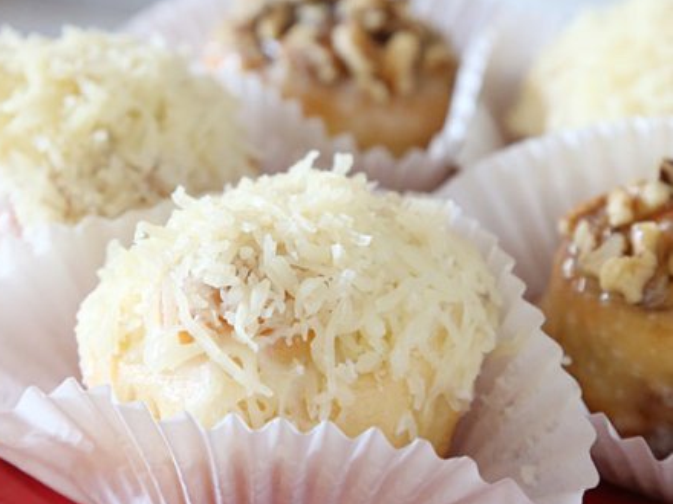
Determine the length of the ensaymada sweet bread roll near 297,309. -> 63 mm
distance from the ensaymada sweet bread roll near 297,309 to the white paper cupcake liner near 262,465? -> 24 mm
